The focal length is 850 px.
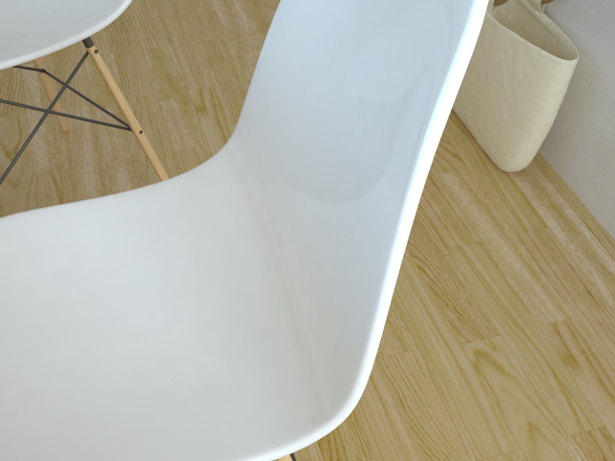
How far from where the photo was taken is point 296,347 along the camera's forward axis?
86 cm

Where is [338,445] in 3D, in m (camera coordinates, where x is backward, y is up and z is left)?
(-1.33, -0.34, -0.05)

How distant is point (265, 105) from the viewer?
964 millimetres

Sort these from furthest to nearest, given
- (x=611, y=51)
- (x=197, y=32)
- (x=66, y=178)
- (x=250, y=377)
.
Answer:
(x=197, y=32)
(x=66, y=178)
(x=611, y=51)
(x=250, y=377)

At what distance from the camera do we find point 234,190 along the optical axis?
3.35ft

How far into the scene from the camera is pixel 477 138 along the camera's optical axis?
191cm

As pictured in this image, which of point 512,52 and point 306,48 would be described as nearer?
point 306,48

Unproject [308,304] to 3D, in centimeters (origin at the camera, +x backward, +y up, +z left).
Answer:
(-87, -8, 0)

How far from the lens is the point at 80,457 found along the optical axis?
773mm

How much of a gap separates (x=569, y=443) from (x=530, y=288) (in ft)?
1.11

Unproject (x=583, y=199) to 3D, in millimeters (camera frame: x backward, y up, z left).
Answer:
(-1778, 67, -584)

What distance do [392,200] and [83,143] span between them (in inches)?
52.9

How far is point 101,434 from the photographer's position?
0.80 metres

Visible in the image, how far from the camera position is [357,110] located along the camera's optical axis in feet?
2.64

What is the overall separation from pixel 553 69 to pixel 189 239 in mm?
919

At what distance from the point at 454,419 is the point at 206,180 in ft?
2.01

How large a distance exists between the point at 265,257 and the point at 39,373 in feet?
0.88

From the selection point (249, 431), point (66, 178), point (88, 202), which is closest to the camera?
point (249, 431)

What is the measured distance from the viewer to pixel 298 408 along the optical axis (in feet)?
2.60

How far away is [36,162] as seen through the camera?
184 cm

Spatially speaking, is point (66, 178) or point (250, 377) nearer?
point (250, 377)

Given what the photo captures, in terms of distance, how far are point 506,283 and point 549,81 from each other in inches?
15.8

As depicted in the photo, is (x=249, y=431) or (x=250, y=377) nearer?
(x=249, y=431)
